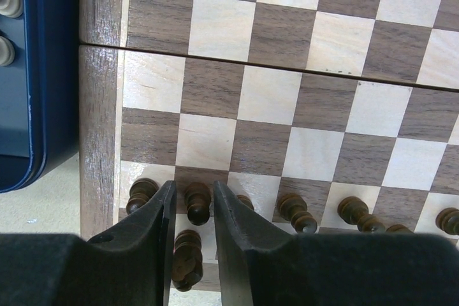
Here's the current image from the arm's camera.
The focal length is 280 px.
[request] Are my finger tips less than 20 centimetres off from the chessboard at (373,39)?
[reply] yep
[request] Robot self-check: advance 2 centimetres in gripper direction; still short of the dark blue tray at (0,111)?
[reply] yep
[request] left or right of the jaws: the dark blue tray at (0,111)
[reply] left
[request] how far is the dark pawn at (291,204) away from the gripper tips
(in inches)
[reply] around 2.2 inches
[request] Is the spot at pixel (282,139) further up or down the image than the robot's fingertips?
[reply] up
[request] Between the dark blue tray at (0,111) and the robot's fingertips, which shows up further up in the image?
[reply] the dark blue tray at (0,111)
